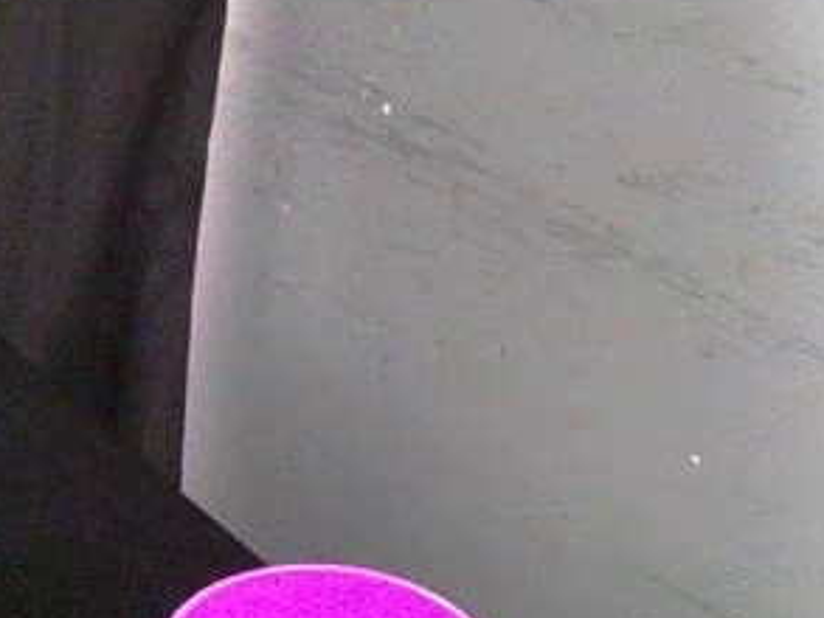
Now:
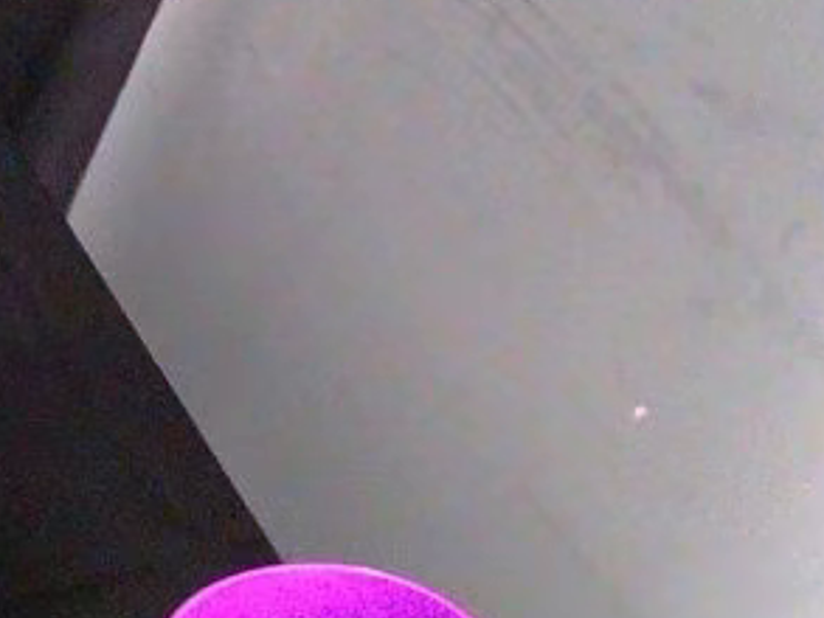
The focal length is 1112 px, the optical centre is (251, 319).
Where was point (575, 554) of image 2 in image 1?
[701, 605]
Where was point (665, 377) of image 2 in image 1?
[703, 422]
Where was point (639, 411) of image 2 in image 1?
[694, 459]
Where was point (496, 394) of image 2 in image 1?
[579, 491]
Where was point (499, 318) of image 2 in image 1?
[555, 426]
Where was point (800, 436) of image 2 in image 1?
out of view
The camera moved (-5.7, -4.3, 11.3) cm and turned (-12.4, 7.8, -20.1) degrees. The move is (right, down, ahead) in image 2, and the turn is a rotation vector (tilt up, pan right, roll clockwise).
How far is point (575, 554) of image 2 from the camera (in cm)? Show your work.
Match in image 1: (701, 605)
Lens distortion: small
Without the rotation = (701, 605) rotated by (12.4, -7.8, 20.1) degrees = (447, 457)
Disparity in x = 447 − 575 = -128 px
Pixels from centre = 447 − 251 = 196 px
Depth = (focal length × move right − pixels from centre × move ahead) ÷ disparity = (1112 × (-5.7) − 196 × 11.3) ÷ (-128) = (-6338.4 − 2214.8) ÷ (-128) = -8553.2 ÷ (-128) = 66.8 cm
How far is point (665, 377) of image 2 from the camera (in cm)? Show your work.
Match in image 1: (703, 422)
Lens distortion: small
Without the rotation = (703, 422) rotated by (12.4, -7.8, 20.1) degrees = (516, 302)
Disparity in x = 516 − 665 = -149 px
Pixels from centre = 516 − 251 = 265 px
Depth = (focal length × move right − pixels from centre × move ahead) ÷ disparity = (1112 × (-5.7) − 265 × 11.3) ÷ (-149) = (-6338.4 − 2994.5) ÷ (-149) = -9332.9 ÷ (-149) = 62.6 cm
